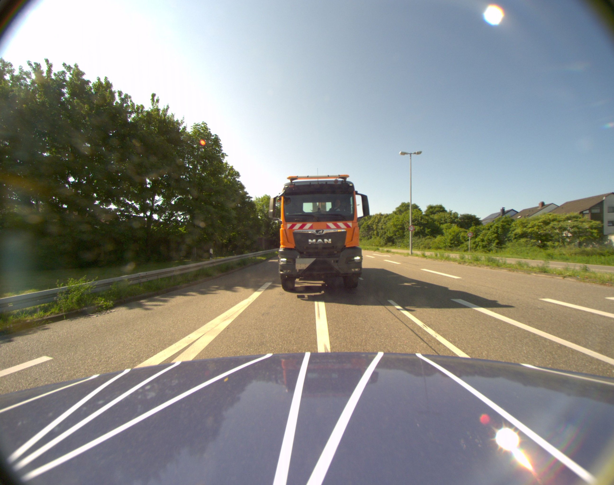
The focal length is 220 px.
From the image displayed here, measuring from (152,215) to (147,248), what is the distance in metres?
3.60

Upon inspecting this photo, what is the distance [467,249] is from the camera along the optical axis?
31.6 m

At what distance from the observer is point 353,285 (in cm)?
668

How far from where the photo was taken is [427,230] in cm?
4642

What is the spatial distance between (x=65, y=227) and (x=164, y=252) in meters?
9.27

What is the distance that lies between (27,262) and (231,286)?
14.2 metres

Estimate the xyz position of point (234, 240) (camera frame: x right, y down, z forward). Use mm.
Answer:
(-9248, -544, 27001)

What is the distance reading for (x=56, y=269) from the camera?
525 inches

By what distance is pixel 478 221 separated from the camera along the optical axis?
5509cm

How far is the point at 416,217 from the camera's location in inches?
1906

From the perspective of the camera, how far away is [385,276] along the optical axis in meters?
10.1

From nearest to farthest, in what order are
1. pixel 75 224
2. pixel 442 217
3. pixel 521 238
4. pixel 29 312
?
pixel 29 312 → pixel 75 224 → pixel 521 238 → pixel 442 217

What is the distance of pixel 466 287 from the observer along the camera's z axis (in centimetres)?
746

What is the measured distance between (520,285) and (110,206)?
23.3 m

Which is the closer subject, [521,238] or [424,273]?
[424,273]

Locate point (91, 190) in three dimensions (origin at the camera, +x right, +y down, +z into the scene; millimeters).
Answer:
(-12426, -3135, 12350)

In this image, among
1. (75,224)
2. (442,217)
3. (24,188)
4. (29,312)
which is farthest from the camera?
(442,217)

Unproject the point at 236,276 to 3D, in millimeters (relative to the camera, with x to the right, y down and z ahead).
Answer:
(-3930, 1699, 11783)

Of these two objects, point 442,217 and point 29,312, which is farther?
point 442,217

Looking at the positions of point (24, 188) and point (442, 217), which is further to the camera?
point (442, 217)

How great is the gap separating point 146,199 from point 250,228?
1375 centimetres

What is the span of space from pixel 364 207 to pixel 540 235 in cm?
3058

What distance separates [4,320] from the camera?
4.49 metres
